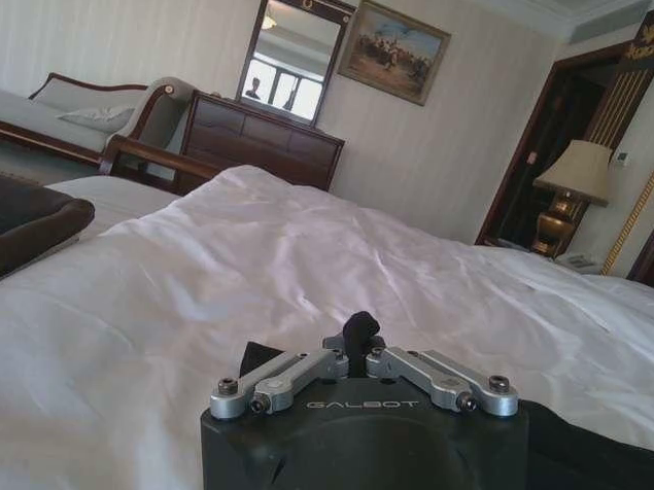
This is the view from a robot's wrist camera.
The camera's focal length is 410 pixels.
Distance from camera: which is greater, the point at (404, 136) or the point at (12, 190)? point at (404, 136)
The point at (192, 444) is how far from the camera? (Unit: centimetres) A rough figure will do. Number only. 25
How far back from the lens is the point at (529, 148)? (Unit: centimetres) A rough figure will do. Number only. 349
